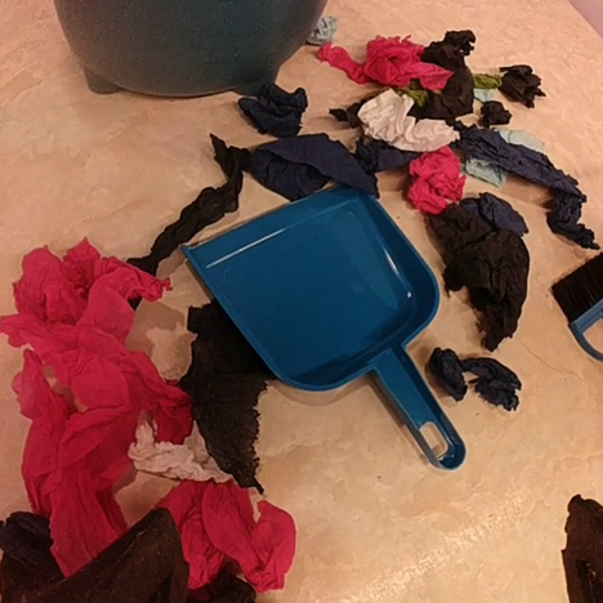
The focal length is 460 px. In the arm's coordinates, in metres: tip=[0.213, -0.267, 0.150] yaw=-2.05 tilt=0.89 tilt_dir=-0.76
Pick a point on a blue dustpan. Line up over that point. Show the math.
Blue dustpan: at (325, 286)
Spot straight below the gripper: (285, 508)
Offset right in the image ≈ 0.020 m
Offset up in the image ≈ 0.128 m
Image right, in the arm's axes = (cos(yaw), sin(yaw)) = (cos(-2.05), sin(-2.05)) = (-0.461, -0.887)
Image up, in the arm's axes = (-sin(yaw), cos(yaw)) = (0.887, -0.461)
Move = offset right × image right + offset up × image up = 0.020 × (-0.461, -0.887) + 0.128 × (0.887, -0.461) = (0.104, -0.077) m
Goal = tip + move = (0.213, -0.267) + (0.104, -0.077) = (0.317, -0.344) m
Distance to move = √(0.104² + (-0.077)²) = 0.129 m
Lined up before the move (within 0.02 m)? 0.129 ≥ 0.02, so no
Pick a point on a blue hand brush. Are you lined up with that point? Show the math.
Blue hand brush: at (592, 293)
Spot straight below the gripper: (285, 508)
Offset right in the image ≈ 0.233 m
Offset up in the image ≈ 0.147 m
Image right, in the arm's axes = (cos(yaw), sin(yaw)) = (cos(-2.05), sin(-2.05)) = (-0.461, -0.887)
Image up, in the arm's axes = (-sin(yaw), cos(yaw)) = (0.887, -0.461)
Move = offset right × image right + offset up × image up = 0.233 × (-0.461, -0.887) + 0.147 × (0.887, -0.461) = (0.023, -0.274) m
Goal = tip + move = (0.213, -0.267) + (0.023, -0.274) = (0.236, -0.541) m
Distance to move = √(0.023² + (-0.274)²) = 0.275 m
Lined up (within 0.02 m)? 0.275 ≥ 0.02, so no
